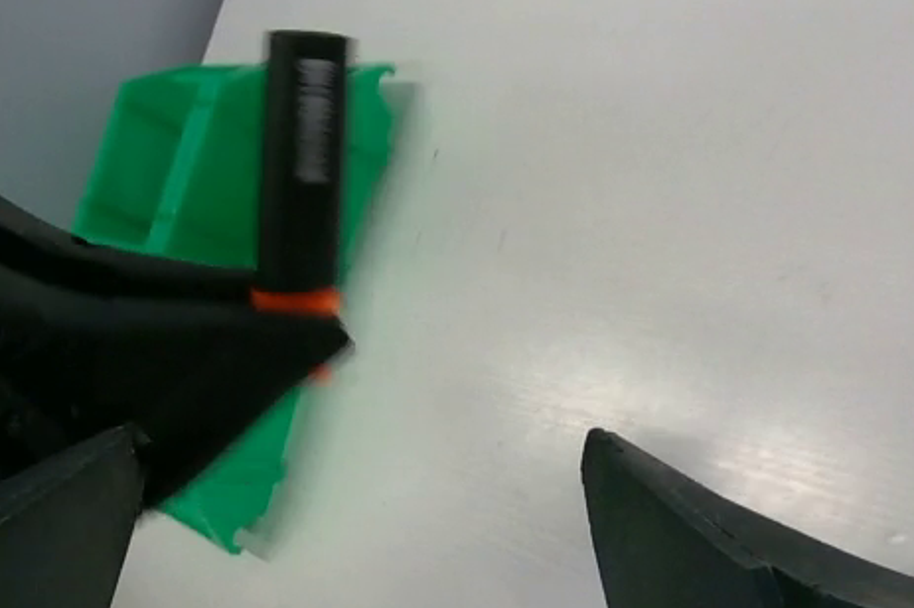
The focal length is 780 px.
I need the width of the short black highlighter.
=> 2.2 cm
how big is the short black highlighter lengthwise
=> 7.4 cm
If I'm looking through this camera, how far away is the short black highlighter?
=> 21.6 cm
